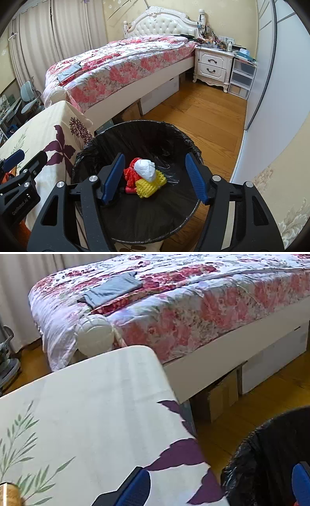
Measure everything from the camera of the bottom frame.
By how much does the camera's distance to the floral quilt @ x=197, y=292 exceed its distance to the spot at pixel x=29, y=473, in centimetres?
48.7
Check which of the spot at pixel x=219, y=392 and the cloth-covered table @ x=99, y=418 is farther from the camera.
spot at pixel x=219, y=392
Report the depth value at the spot at pixel x=230, y=414. Give it in centimetres.
104.8
Where along the depth axis is the spot at pixel x=282, y=324, counting from the camera, in centimetres?
101.1
Based on this photo, what's the distance between the spot at pixel x=282, y=324 and the cloth-covered table @ x=99, y=418, in centimetres?
105.4
Tell me the distance from the camera to the spot at pixel x=306, y=498. Give it in centimetres.
7.8
How far does the spot at pixel x=207, y=296 lie from the point of view of this shot, in centimetres?
70.2
